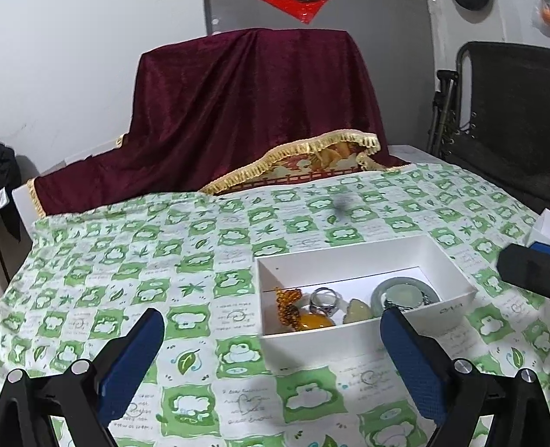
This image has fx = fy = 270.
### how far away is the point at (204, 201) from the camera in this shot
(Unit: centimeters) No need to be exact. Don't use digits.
forty-eight centimetres

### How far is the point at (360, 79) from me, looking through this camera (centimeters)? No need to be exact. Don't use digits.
forty-three centimetres

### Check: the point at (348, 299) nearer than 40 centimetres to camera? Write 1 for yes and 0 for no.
1

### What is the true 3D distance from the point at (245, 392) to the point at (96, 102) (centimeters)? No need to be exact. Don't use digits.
eighty-nine centimetres

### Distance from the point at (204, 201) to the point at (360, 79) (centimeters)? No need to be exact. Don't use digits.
thirty-seven centimetres

